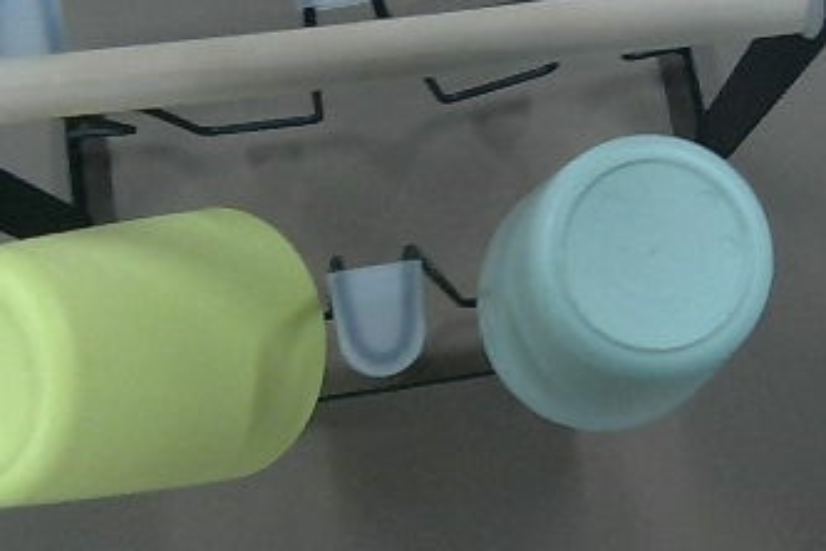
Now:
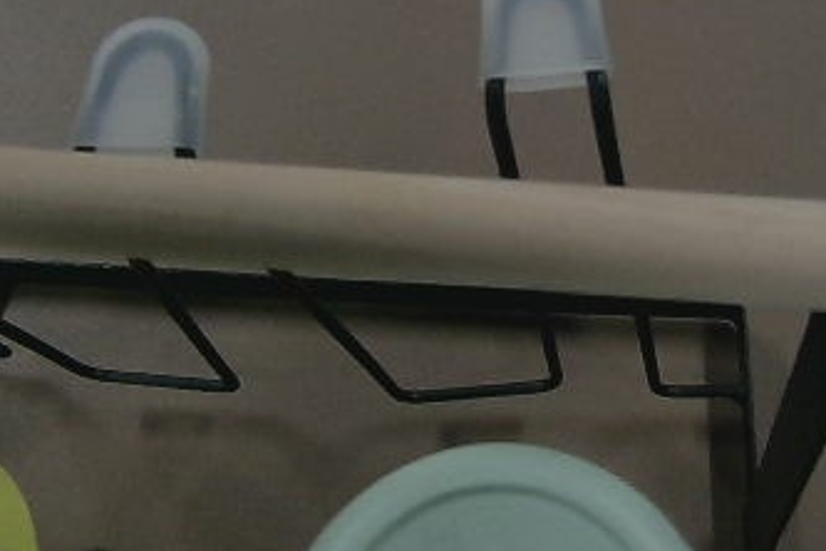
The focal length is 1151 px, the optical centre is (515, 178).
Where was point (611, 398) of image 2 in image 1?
[592, 69]
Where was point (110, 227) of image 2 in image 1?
[385, 66]
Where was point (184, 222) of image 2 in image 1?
[431, 54]
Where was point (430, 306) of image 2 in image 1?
hidden
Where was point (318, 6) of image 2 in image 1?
out of view
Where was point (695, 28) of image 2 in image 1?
out of view
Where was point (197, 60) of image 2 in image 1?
out of view
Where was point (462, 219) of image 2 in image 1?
[595, 23]
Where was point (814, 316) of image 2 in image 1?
[785, 30]
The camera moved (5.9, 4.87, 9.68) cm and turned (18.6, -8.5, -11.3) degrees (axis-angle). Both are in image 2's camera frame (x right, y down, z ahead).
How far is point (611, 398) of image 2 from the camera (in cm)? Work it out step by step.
Match in image 1: (592, 69)
Lens distortion: small
With the camera's turn undone = (592, 69) rotated by (-18.6, 8.5, 11.3) degrees = (754, 484)
Parallax in x = 754 − 611 = 143 px
Pixels from centre = 754 − 515 = 239 px
Depth = (focal length × move right − pixels from centre × move ahead) / parallax = (1151 × 5.9 − 239 × 9.68) / 143 = (6790.9 − 2313.52) / 143 = 4477.38 / 143 = 31.3 cm
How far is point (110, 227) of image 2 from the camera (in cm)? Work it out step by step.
Match in image 1: (385, 66)
Lens distortion: small
With the camera's turn undone = (385, 66) rotated by (-18.6, 8.5, 11.3) degrees = (543, 436)
Parallax in x = 543 − 110 = 433 px
Pixels from centre = 543 − 515 = 28 px
Depth = (focal length × move right − pixels from centre × move ahead) / parallax = (1151 × 5.9 − 28 × 9.68) / 433 = (6790.9 − 271.04) / 433 = 6519.86 / 433 = 15.1 cm
